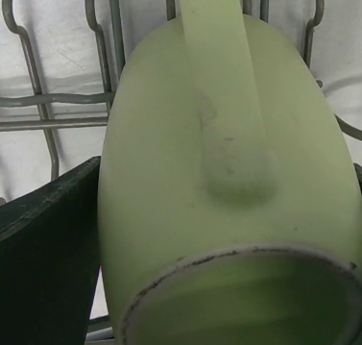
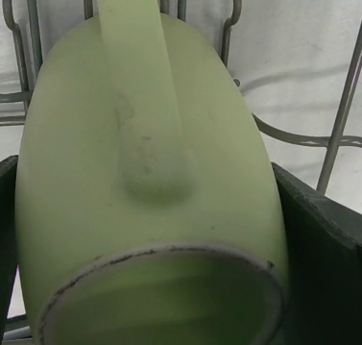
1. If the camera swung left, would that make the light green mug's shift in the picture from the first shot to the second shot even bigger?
no
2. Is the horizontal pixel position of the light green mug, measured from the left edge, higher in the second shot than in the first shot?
no
